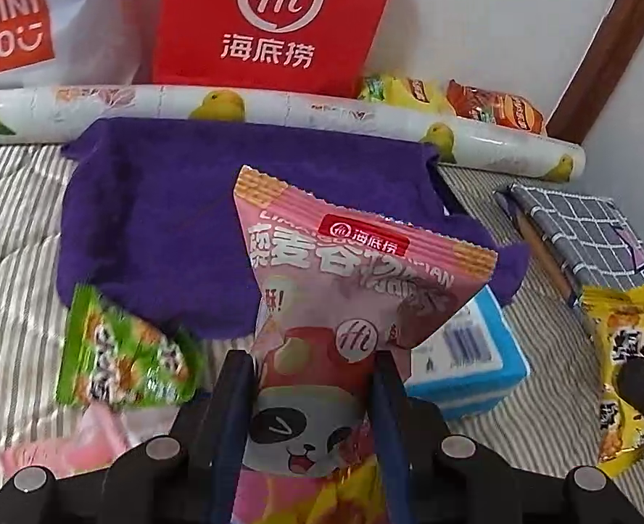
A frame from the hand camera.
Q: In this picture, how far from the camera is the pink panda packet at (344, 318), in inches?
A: 4.5
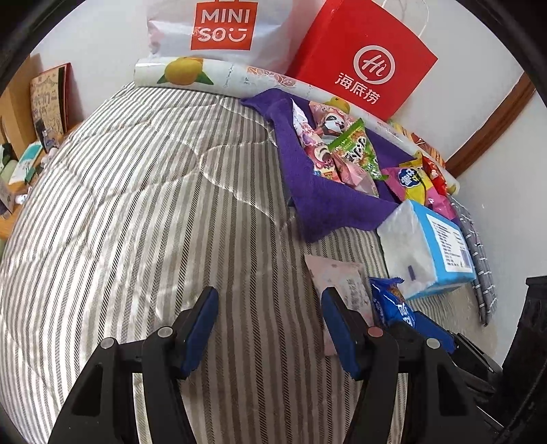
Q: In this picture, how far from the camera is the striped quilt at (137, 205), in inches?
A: 5.3
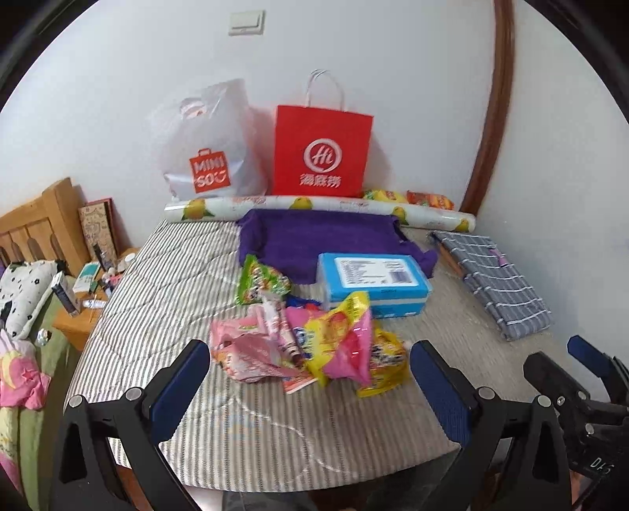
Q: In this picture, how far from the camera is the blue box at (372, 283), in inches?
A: 12.6
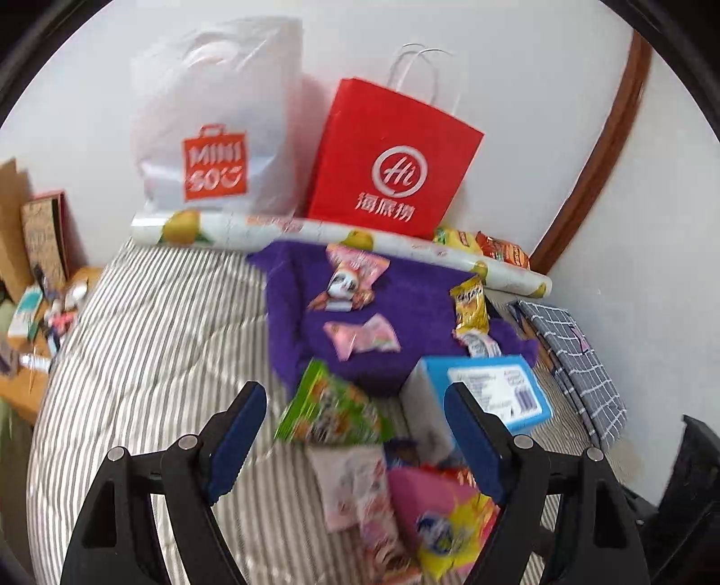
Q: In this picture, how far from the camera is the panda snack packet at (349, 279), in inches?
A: 12.2
